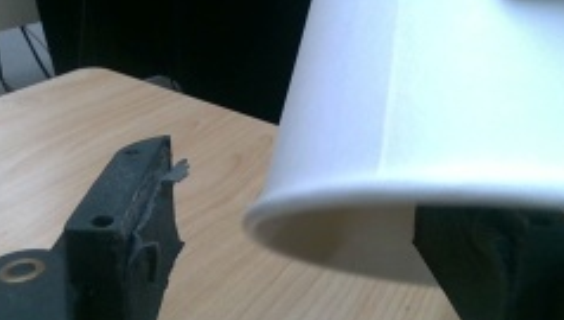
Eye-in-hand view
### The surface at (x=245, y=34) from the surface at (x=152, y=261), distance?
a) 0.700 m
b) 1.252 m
b)

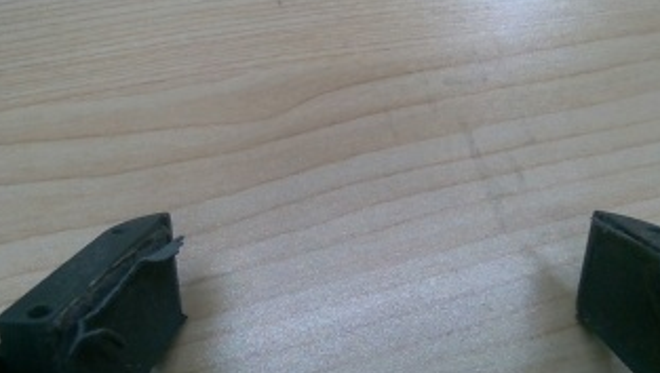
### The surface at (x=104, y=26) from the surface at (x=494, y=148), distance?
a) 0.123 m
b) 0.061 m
a)

